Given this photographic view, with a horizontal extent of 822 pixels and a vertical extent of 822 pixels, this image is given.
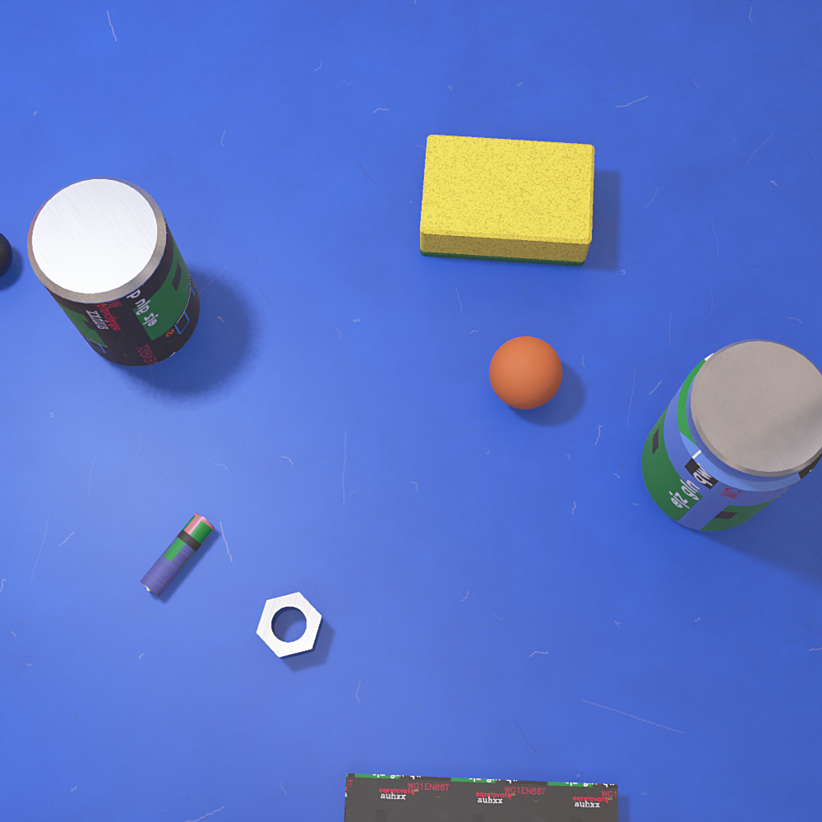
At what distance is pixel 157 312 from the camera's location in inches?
26.18

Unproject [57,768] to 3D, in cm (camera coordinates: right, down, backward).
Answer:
(-19.4, 19.7, -65.8)

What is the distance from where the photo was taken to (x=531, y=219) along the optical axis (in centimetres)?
71.3

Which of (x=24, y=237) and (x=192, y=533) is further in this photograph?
(x=24, y=237)

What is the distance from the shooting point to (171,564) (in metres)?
0.677

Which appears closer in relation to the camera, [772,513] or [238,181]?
[772,513]

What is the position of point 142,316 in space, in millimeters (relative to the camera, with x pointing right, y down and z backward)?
(-148, -52, -657)

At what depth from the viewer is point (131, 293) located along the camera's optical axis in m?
0.628

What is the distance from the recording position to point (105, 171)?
2.509 feet

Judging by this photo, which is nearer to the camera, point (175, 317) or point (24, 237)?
point (175, 317)

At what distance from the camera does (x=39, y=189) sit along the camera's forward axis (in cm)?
76.1

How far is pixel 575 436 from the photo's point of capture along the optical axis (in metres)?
0.711

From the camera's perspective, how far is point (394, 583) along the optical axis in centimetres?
68.7

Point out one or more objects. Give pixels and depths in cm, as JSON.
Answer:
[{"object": "can", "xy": [114, 270], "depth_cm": 62.5}, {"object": "jar", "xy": [735, 435], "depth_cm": 57.9}]

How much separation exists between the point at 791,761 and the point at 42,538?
0.442m

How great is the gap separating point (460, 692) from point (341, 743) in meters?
0.072

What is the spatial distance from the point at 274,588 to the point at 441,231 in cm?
23.2

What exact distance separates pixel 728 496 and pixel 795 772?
0.168 m
